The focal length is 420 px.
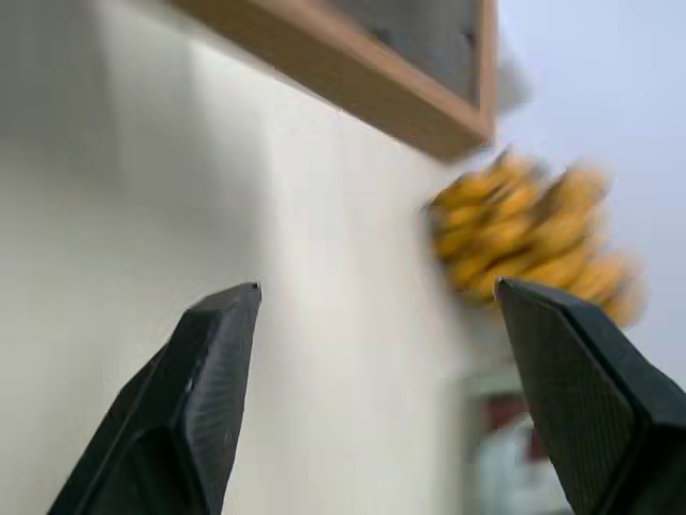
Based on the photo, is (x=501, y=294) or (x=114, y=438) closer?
(x=114, y=438)

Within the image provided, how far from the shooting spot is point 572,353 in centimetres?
7.0

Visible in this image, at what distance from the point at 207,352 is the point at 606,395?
0.200 ft

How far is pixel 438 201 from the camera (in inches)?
19.06

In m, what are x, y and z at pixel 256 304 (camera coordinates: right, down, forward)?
(-0.019, 0.011, 0.102)

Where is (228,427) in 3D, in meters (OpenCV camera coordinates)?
(-0.019, 0.030, 0.073)

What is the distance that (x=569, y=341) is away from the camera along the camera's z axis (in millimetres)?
70

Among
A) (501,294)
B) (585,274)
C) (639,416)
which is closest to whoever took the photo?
(639,416)

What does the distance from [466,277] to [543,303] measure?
395 mm

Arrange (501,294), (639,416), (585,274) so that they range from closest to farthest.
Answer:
(639,416) → (501,294) → (585,274)

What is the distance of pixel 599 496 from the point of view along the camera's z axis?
0.212 feet

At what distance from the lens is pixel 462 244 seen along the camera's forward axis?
1.515 feet

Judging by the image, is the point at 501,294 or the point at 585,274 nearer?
the point at 501,294

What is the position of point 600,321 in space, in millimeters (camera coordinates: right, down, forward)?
(45, 11, 72)

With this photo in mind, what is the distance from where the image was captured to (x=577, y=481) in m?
0.070

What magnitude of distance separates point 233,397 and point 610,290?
0.485 m

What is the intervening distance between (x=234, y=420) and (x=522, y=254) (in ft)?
1.390

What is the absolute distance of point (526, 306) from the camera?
0.088 metres

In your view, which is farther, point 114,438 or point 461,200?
point 461,200

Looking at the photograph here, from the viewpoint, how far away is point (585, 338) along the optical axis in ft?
0.223

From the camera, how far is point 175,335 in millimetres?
71
